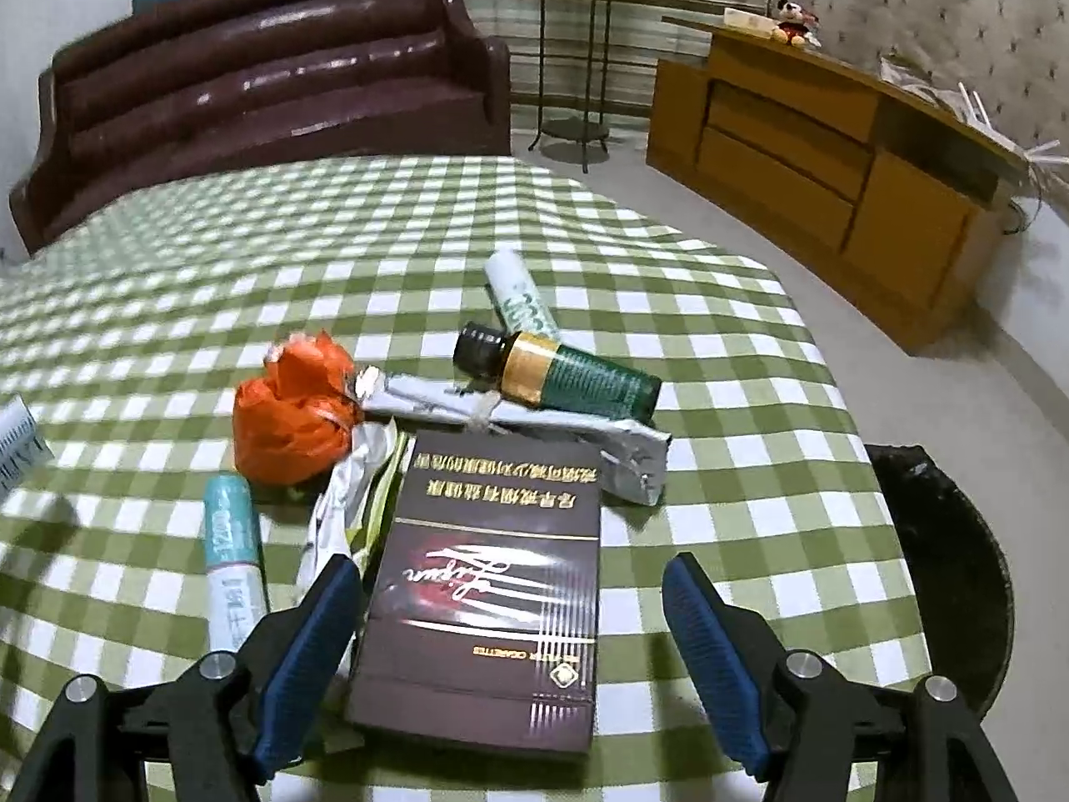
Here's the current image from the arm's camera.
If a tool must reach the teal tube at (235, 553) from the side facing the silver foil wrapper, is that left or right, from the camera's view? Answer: right
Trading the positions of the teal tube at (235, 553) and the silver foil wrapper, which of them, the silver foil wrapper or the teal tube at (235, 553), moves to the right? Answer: the teal tube
